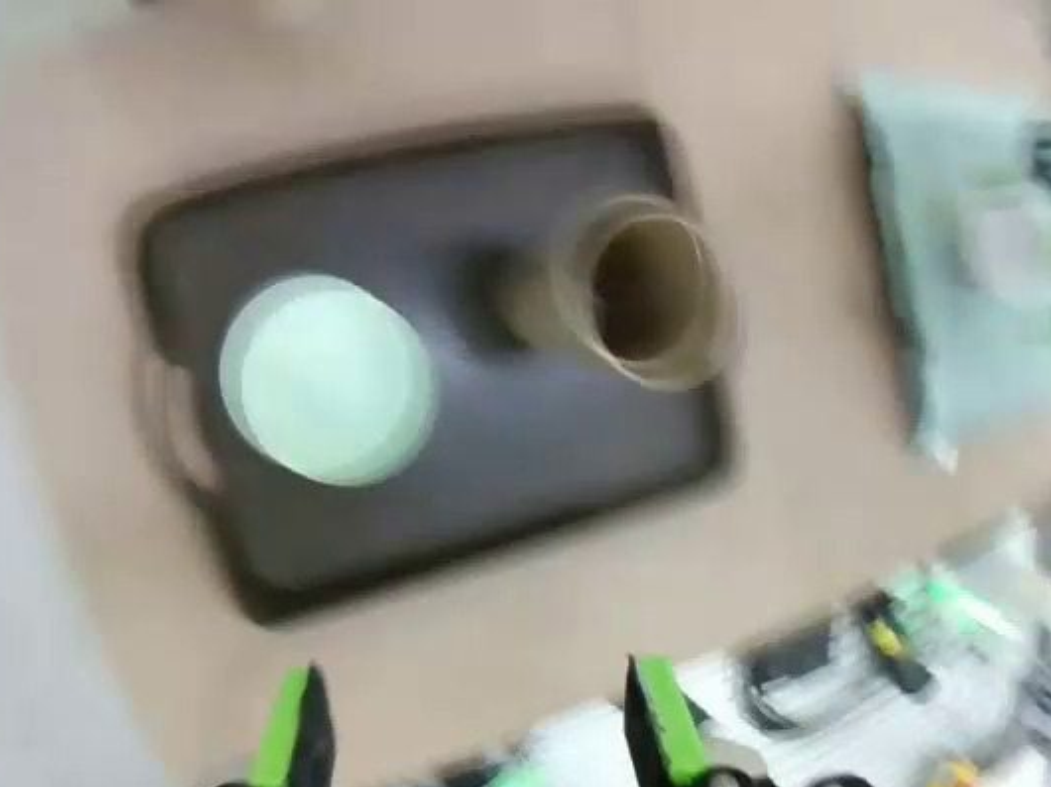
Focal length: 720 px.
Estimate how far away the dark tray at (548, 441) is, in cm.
50.2
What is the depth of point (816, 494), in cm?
60.6
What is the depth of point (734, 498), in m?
0.579
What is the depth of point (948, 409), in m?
0.619
